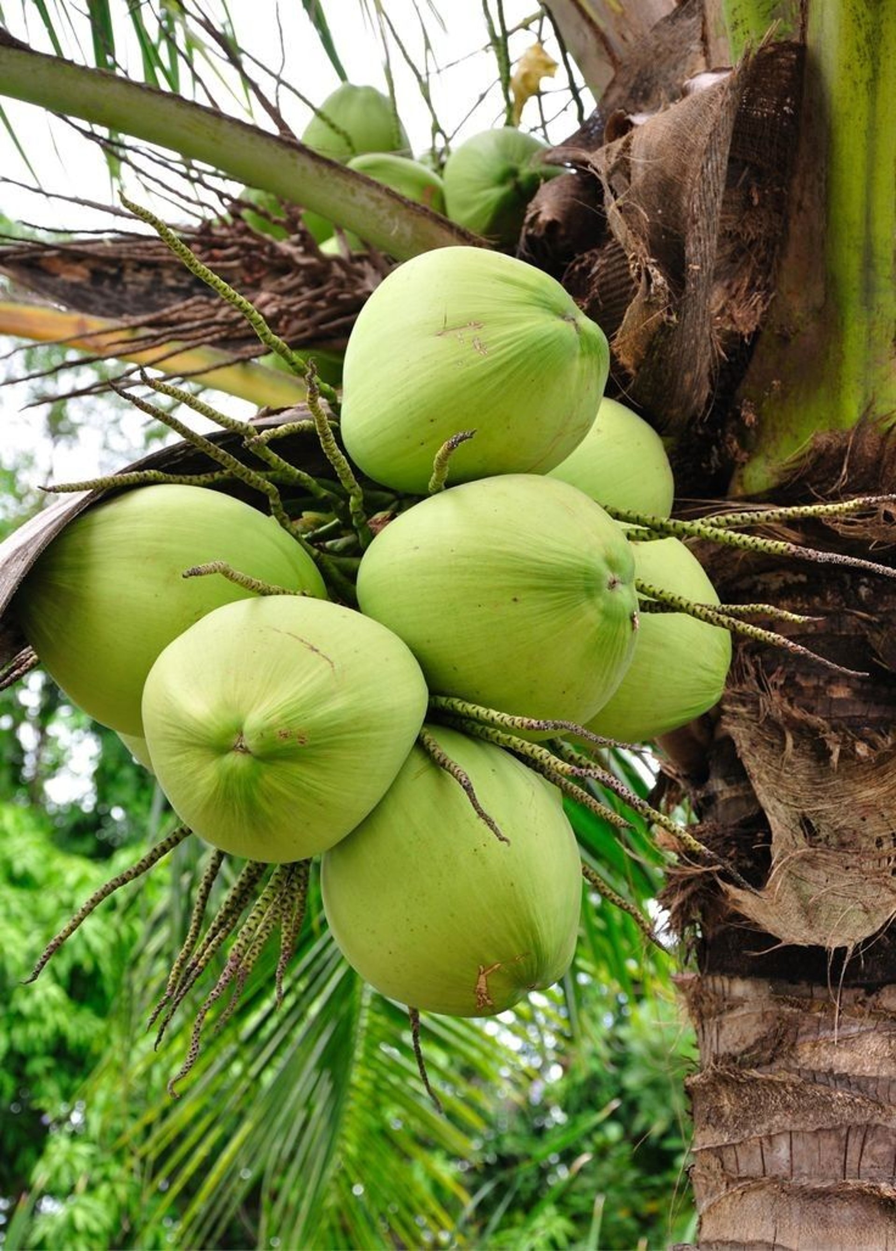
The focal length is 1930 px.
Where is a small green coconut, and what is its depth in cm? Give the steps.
Location: (144, 588)
Edge pixels: (39, 653), (264, 515)
Apparent size = sqrt((264 - 39)^2 + (653 - 515)^2) = 264 px
Actual size: about 18.2 cm
Depth = focal length * actual size / apparent size = 1930 * 18.2 / 264 = 133.1 cm
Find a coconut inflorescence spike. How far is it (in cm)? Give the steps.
Location: (107, 892)
Edge pixels: (25, 978), (185, 826)
Apparent size = sqrt((185 - 25)^2 + (978 - 826)^2) = 221 px
Actual size: about 15.3 cm
Depth = focal length * actual size / apparent size = 1930 * 15.3 / 221 = 133.6 cm
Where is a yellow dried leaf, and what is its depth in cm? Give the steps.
Location: (529, 76)
Edge pixels: (513, 124), (542, 48)
Apparent size = sqrt((542 - 513)^2 + (124 - 48)^2) = 81 px
Actual size: about 9.4 cm
Depth = focal length * actual size / apparent size = 1930 * 9.4 / 81 = 224.0 cm
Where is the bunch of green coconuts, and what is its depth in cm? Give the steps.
Location: (409, 634)
Edge pixels: (334, 935), (553, 284)
Apparent size = sqrt((553 - 334)^2 + (935 - 284)^2) = 687 px
Actual size: about 46.7 cm
Depth = focal length * actual size / apparent size = 1930 * 46.7 / 687 = 131.2 cm
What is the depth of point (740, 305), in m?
1.68
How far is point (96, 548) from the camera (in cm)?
132.9
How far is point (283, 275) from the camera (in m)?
1.92
